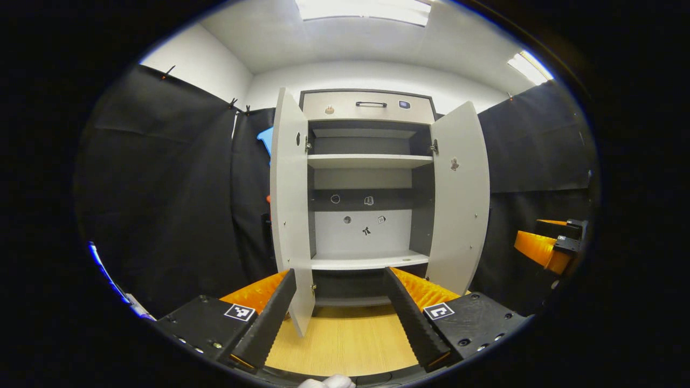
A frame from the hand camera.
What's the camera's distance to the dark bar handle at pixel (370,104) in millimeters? roughly 512 millimetres
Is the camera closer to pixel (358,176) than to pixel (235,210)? yes
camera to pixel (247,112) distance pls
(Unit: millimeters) roughly 949 millimetres
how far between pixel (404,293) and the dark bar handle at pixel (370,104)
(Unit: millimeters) roughly 604 millimetres
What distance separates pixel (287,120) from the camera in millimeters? roughly 349 millimetres
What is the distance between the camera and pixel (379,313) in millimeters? roughly 629 millimetres
